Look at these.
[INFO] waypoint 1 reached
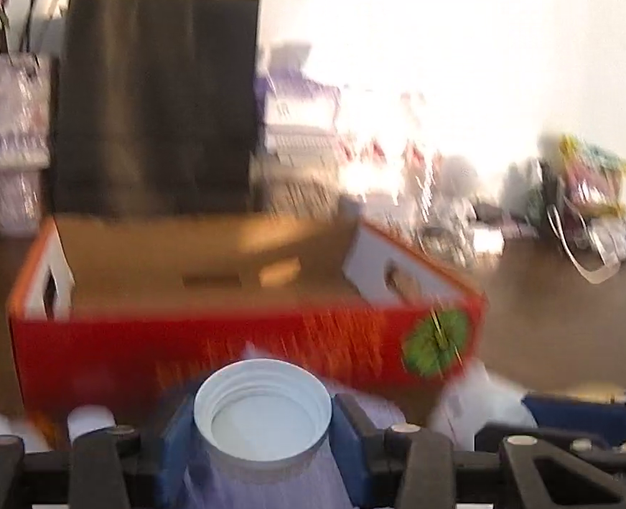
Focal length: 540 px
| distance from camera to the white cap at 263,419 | 127 millimetres. |
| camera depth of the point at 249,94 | 661 millimetres. |
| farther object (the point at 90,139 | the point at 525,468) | The point at 90,139. |
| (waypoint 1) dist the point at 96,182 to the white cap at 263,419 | 599 millimetres. |
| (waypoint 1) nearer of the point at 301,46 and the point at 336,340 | The point at 336,340. |
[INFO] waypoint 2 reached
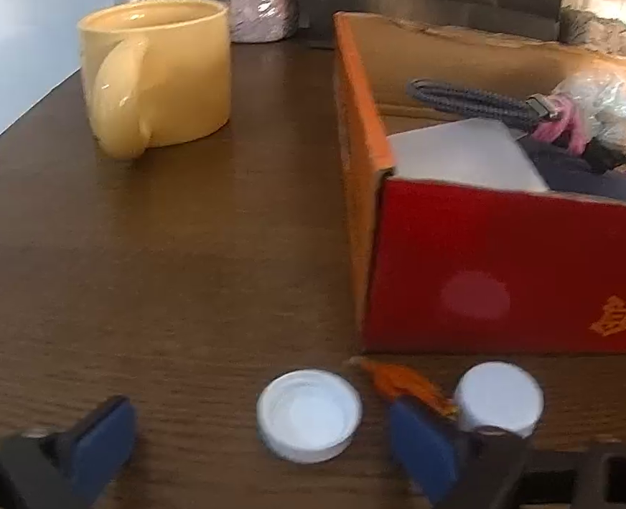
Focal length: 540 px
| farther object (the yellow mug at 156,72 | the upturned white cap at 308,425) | The yellow mug. |
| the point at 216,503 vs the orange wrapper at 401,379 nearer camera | The point at 216,503. |
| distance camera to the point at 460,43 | 334 millimetres. |
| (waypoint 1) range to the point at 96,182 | 648 millimetres. |
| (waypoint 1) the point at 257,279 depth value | 562 millimetres. |
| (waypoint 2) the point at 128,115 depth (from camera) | 254 millimetres. |
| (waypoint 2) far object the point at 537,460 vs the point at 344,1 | The point at 344,1. |
